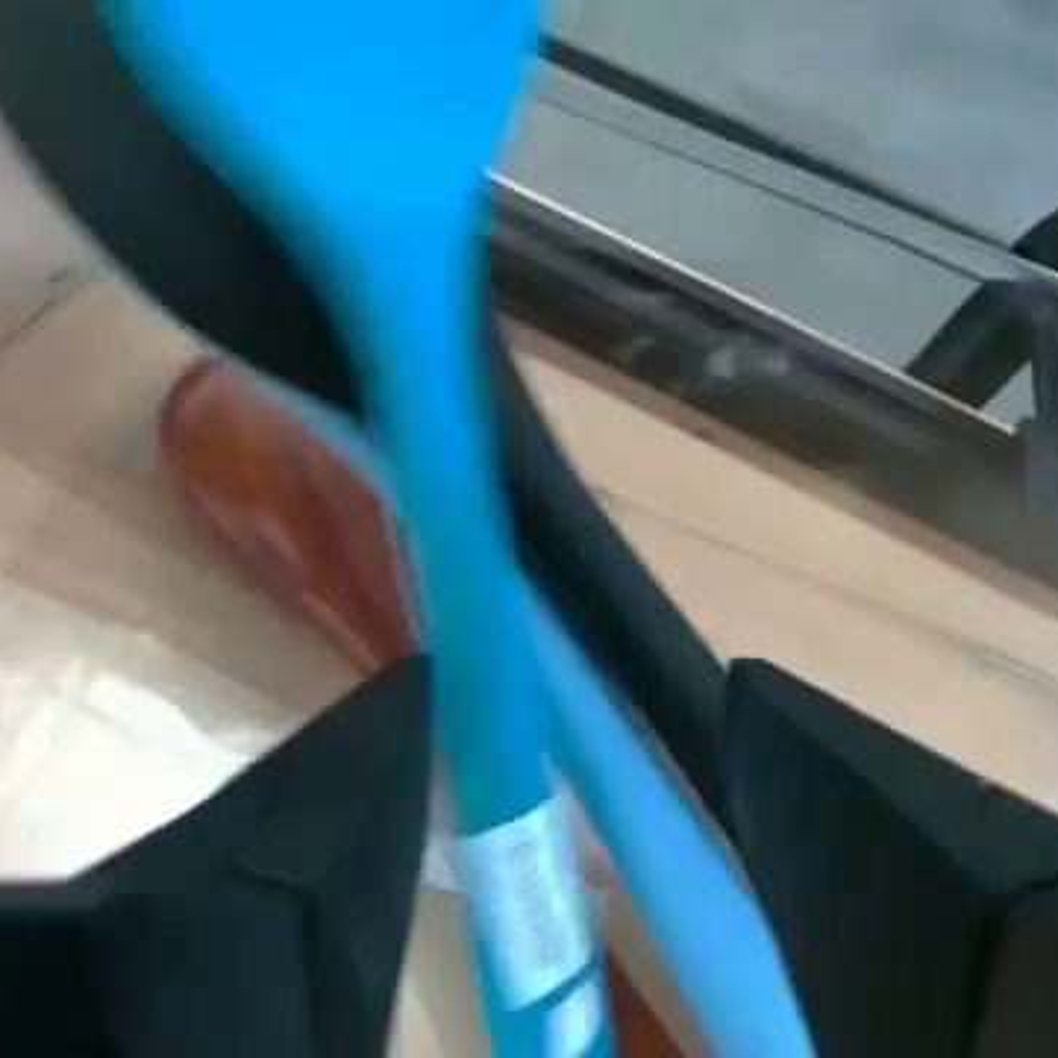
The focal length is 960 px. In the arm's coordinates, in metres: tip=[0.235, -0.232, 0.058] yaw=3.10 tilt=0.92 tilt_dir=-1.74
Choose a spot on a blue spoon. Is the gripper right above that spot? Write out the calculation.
Blue spoon: at (345, 101)
Where the gripper would land: (584, 694)
Offset right in the picture: about -0.033 m
Offset up in the picture: about 0.038 m
Picture right, in the arm's axes = (cos(yaw), sin(yaw)) = (cos(3.10), sin(3.10)) = (-0.999, 0.042)
Picture up, in the arm's axes = (-sin(yaw), cos(yaw)) = (-0.042, -0.999)
Move = offset right * picture right + offset up * picture up = -0.033 * (-0.999, 0.042) + 0.038 * (-0.042, -0.999) = (0.031, -0.039) m
Goal = tip + move = (0.235, -0.232) + (0.031, -0.039) = (0.266, -0.271) m
Length of the move = sqrt(0.031^2 + (-0.039)^2) = 0.050 m
Lined up (within 0.02 m)? 0.050 >= 0.02, so no
